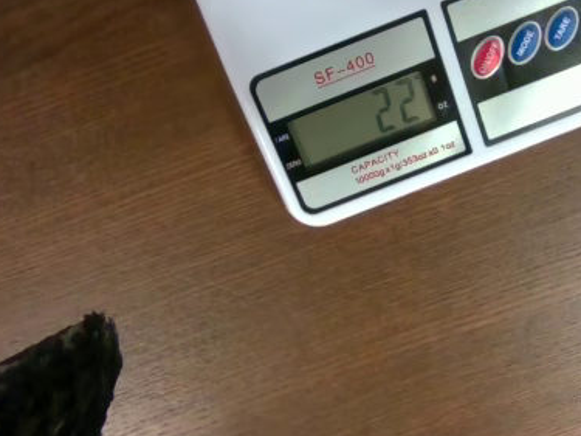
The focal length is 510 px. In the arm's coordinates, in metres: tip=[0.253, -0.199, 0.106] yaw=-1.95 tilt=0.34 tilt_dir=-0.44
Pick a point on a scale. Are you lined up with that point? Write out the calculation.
Scale: pixel (429, 19)
Going straight down, the gripper lands at: (354, 224)
Gap right in the picture: about 0.026 m
Gap up in the picture: about 0.079 m
Picture right, in the arm's axes = (cos(yaw), sin(yaw)) = (cos(-1.95), sin(-1.95)) = (-0.370, -0.929)
Picture up, in the arm's axes = (-sin(yaw), cos(yaw)) = (0.929, -0.370)
Move = gap right * picture right + gap up * picture up = 0.026 * (-0.370, -0.929) + 0.079 * (0.929, -0.370) = (0.064, -0.053) m
New position = tip + move = (0.253, -0.199) + (0.064, -0.053) = (0.317, -0.252) m
Length of the move = sqrt(0.064^2 + (-0.053)^2) = 0.083 m
Lined up (within 0.02 m)? 0.083 >= 0.02, so no
